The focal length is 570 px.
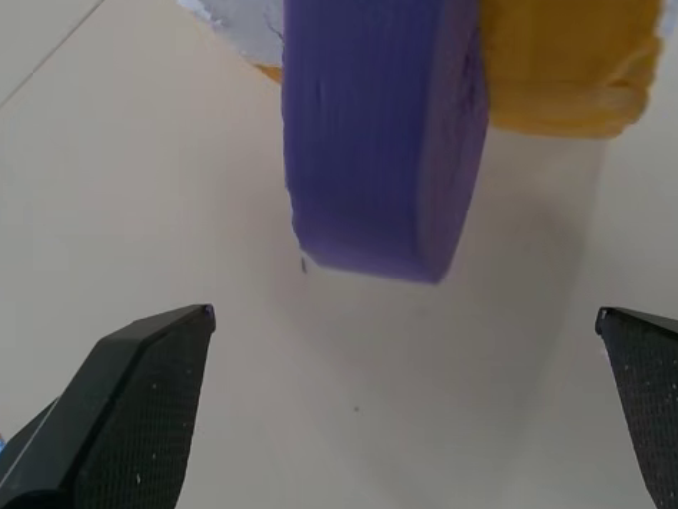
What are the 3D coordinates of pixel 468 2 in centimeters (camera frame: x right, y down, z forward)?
(1.7, -3.4, 7.7)

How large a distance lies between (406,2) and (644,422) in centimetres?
7.2

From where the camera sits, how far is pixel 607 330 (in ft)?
0.325

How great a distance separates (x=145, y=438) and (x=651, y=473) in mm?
74

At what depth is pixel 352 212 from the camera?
0.085 meters

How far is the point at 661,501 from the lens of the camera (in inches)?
3.17

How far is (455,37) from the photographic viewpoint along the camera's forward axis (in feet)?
0.247

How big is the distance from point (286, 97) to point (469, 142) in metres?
0.036

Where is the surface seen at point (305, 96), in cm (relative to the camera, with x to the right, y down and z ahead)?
(-0.4, -2.1, 7.7)

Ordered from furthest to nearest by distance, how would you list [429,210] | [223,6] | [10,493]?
[223,6] → [429,210] → [10,493]

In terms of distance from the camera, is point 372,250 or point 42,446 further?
point 372,250

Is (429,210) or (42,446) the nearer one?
(42,446)

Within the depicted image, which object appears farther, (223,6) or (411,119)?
(223,6)

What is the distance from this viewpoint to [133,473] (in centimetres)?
6.8

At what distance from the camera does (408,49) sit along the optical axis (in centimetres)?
7.0

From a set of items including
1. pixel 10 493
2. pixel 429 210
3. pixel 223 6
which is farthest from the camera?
pixel 223 6

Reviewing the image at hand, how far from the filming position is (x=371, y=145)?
77 millimetres

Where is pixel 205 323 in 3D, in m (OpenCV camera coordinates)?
(-0.023, 0.012, 0.098)

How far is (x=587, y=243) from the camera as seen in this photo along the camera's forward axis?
0.150 metres

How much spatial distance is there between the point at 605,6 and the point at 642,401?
6.0 cm

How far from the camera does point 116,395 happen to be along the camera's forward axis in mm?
68

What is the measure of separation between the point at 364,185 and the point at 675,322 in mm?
54
